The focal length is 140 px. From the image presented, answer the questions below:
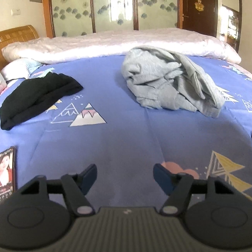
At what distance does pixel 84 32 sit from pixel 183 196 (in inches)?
94.04

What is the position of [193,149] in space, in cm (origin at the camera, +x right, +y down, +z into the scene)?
(12.6, 4.4, 24.5)

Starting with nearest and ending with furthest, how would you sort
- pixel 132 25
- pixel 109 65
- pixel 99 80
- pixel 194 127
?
pixel 194 127 → pixel 99 80 → pixel 109 65 → pixel 132 25

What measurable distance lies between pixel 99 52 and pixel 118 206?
2.706 ft

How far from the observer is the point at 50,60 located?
0.783 m

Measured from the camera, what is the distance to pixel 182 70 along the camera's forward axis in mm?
335

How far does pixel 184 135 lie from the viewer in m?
0.276

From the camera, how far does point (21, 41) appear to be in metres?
1.029

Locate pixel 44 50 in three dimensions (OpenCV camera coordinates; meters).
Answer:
(-0.613, -0.575, 0.838)

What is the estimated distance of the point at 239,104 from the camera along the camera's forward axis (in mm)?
367

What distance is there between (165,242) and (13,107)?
0.478m

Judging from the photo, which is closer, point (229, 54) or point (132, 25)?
point (229, 54)

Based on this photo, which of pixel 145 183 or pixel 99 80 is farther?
pixel 99 80

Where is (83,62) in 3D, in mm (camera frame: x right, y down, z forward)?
(-242, -371, 742)

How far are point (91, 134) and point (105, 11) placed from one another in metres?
2.188

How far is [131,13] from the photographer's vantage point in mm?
1650

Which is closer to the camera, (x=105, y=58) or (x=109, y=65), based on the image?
(x=109, y=65)

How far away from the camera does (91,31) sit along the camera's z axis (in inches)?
71.19

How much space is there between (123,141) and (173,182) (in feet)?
0.612

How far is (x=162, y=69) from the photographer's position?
13.04 inches

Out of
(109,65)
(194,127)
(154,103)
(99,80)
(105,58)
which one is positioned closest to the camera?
(194,127)

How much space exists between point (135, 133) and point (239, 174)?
22.2cm

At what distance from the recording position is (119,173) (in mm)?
218
